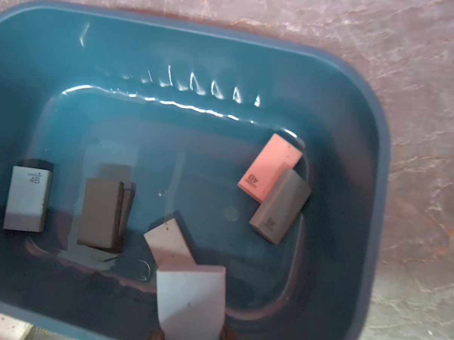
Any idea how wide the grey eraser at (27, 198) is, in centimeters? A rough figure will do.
3 centimeters or so.

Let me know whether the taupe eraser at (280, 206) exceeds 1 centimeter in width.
yes

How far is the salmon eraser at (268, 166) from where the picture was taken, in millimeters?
182 millimeters, roughly.

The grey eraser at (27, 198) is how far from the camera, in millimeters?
189 millimeters.

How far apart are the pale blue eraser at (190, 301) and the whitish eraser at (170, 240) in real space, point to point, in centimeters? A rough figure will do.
Around 9 centimeters.

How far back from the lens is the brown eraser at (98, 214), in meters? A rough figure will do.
0.17 meters.

